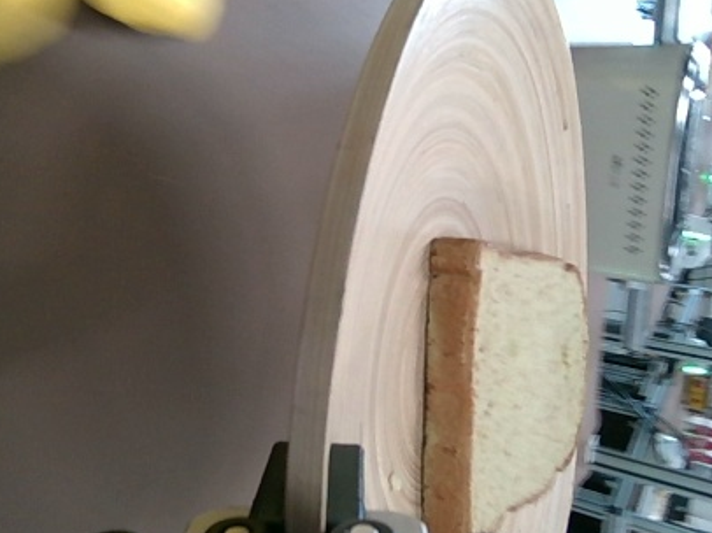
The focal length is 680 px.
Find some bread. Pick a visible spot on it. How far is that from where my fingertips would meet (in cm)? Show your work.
Where the fingertips would meet: pixel (315, 510), depth ≈ 16.4 cm
Bread: pixel (505, 314), depth ≈ 26.4 cm
Ahead = object depth − fingertip depth = 26.4 − 16.4 = 10.0 cm
Right of the fingertips ≈ 6.8 cm
Down from the fingertips ≈ -3.8 cm
Straight-line distance = √(ahead² + right² + down²) = √(10.0² + 6.8² + (-3.8)²) = 12.7 cm
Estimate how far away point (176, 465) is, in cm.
35.9
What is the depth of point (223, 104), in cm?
35.6
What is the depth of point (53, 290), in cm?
28.3
